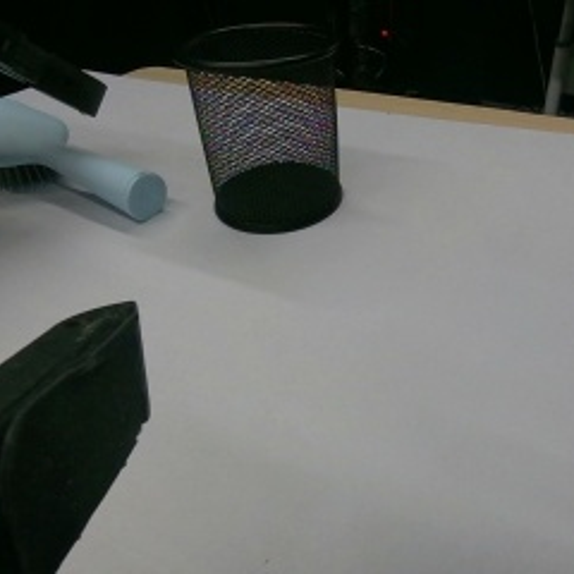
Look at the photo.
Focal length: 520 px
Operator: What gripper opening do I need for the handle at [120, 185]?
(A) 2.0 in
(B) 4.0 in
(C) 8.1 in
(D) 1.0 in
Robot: (D)
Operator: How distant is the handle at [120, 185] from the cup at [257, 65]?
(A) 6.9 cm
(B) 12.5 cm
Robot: (B)
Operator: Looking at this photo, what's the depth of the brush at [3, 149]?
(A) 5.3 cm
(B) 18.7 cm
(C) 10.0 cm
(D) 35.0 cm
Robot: (D)
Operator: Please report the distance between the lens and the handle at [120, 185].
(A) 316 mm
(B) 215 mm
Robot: (A)
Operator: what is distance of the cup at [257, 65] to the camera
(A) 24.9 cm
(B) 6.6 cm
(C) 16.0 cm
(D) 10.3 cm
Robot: (A)
